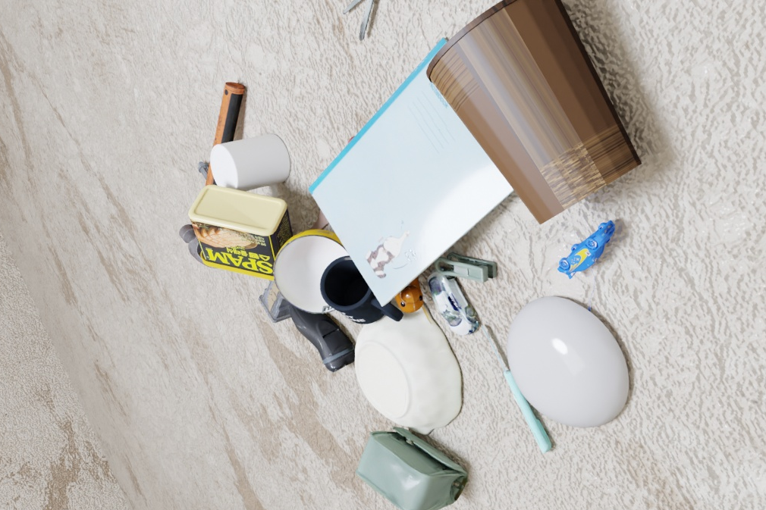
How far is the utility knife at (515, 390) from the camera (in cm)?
81.1
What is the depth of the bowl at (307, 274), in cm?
97.5
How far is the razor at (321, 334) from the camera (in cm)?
106.7
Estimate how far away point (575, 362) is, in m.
0.71
